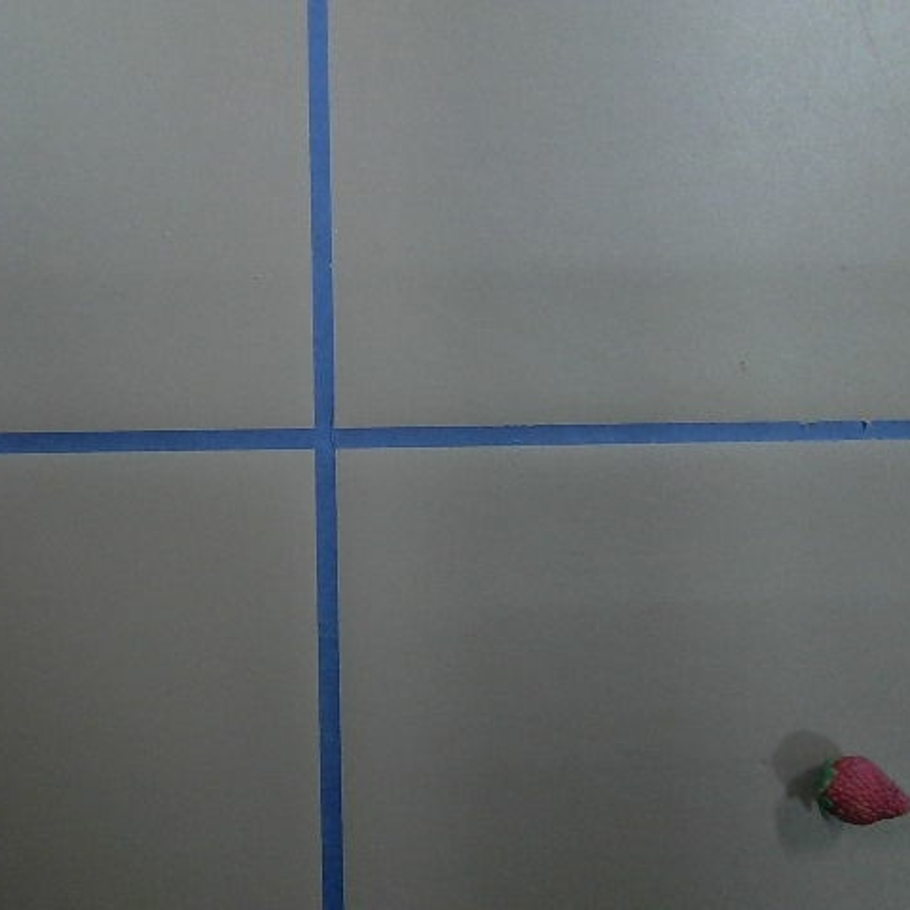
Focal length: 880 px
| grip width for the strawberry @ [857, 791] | 3.5 centimeters |
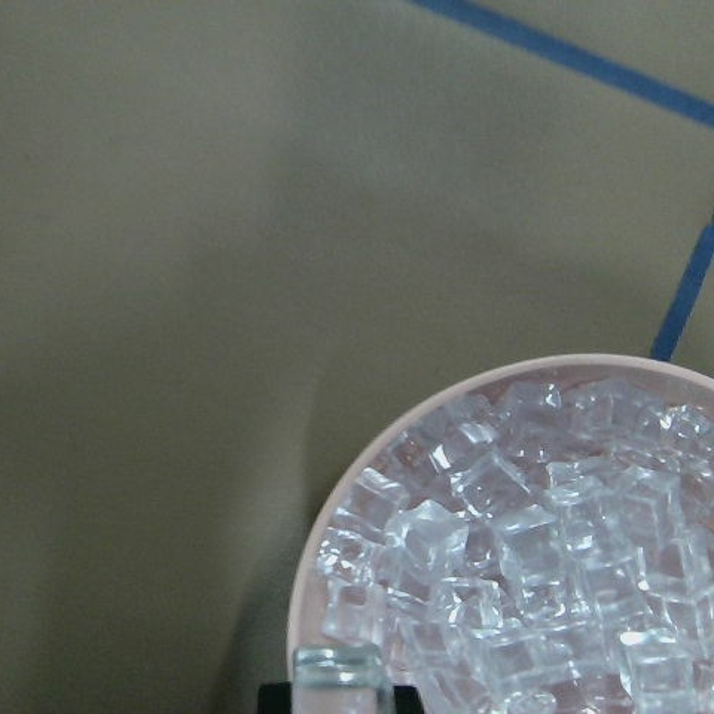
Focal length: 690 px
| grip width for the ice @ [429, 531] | 3.2 centimeters |
